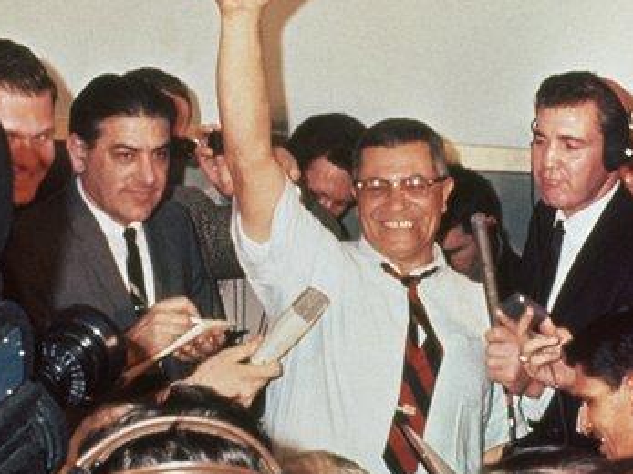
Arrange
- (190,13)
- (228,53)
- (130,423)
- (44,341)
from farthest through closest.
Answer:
(190,13) > (228,53) > (44,341) > (130,423)

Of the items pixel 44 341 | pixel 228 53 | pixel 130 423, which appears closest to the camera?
pixel 130 423

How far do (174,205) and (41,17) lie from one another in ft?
4.32

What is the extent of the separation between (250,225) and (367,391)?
0.50 meters

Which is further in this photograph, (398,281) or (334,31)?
(334,31)

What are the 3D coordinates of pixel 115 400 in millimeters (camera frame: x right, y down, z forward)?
(-462, 376, 3037)

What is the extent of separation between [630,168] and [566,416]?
90 cm

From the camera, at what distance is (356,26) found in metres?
4.93

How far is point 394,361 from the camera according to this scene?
3283 mm

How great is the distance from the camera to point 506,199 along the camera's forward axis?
4936 mm

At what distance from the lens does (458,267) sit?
13.6ft

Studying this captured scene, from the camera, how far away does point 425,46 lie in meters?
4.98

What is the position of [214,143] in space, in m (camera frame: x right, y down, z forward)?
(-0.31, -0.29, 4.06)

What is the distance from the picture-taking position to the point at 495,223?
4.30 meters

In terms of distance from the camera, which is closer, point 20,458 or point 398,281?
point 20,458

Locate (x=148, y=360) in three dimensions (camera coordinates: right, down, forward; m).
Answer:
(-0.38, 0.28, 3.02)

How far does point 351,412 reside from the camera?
3.25 m

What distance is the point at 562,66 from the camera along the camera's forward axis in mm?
5062

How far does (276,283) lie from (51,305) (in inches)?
21.9

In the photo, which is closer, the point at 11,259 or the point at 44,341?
the point at 44,341

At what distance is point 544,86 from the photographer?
3720mm

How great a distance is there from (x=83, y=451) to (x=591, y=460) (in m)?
0.87

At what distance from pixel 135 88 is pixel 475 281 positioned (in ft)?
3.70
